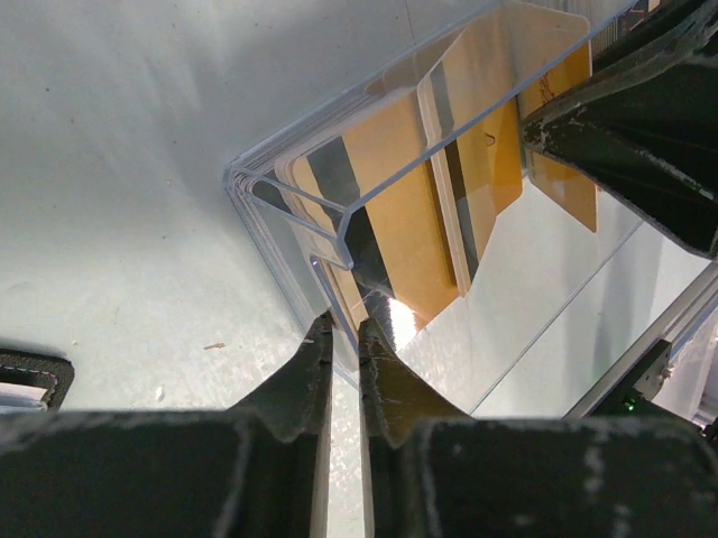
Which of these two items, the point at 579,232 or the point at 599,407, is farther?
the point at 599,407

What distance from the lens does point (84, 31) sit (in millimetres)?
112

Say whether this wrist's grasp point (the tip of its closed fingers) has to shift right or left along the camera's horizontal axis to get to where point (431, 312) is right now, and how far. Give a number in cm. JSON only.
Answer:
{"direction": "right", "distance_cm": 3.1}

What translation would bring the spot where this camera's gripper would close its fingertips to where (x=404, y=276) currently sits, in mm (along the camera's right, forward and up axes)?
(19, 22, 17)

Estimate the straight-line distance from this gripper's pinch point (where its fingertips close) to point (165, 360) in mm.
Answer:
59

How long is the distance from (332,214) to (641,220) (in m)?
0.316

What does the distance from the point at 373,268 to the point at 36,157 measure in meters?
0.098

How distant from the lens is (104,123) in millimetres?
121

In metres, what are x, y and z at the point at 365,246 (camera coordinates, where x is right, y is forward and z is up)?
(0.002, 0.155, 0.007)

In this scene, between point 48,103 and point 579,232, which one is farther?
point 579,232

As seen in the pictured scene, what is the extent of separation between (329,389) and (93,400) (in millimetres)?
89

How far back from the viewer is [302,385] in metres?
0.093

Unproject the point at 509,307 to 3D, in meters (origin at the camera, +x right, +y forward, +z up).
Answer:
(0.087, 0.281, -0.023)

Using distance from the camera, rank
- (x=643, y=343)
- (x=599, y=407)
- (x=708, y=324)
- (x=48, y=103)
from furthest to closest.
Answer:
(x=708, y=324), (x=643, y=343), (x=599, y=407), (x=48, y=103)

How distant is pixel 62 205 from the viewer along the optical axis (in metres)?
0.121

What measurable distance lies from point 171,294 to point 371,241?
64 millimetres

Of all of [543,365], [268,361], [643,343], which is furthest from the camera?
[643,343]

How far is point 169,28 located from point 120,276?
0.068m

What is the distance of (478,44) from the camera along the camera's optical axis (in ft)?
0.593

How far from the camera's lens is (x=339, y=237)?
13.6cm

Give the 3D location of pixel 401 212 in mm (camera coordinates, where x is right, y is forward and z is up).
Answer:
(14, 159, 19)

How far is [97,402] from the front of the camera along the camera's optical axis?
0.469 ft

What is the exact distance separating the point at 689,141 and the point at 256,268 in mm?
133

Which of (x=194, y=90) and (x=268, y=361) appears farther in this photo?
(x=268, y=361)

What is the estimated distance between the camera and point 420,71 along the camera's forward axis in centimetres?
17.0

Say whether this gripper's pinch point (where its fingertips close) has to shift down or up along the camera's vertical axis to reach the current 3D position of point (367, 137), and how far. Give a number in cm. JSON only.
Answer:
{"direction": "up", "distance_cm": 5.8}

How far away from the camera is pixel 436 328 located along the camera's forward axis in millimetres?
242
